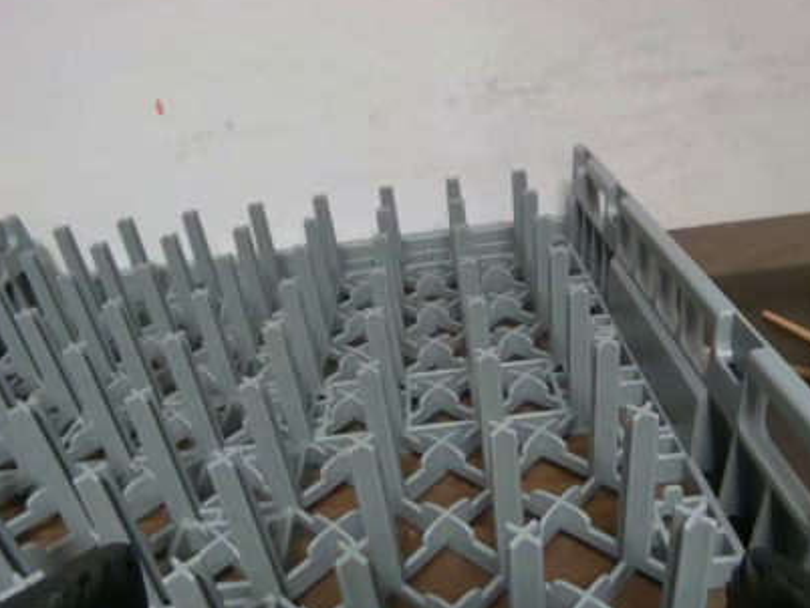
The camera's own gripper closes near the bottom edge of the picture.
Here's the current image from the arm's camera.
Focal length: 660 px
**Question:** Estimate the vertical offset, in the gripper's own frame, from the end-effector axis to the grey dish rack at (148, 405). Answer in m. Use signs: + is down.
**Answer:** 0.079

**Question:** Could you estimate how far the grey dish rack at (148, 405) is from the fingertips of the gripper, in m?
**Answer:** 0.235

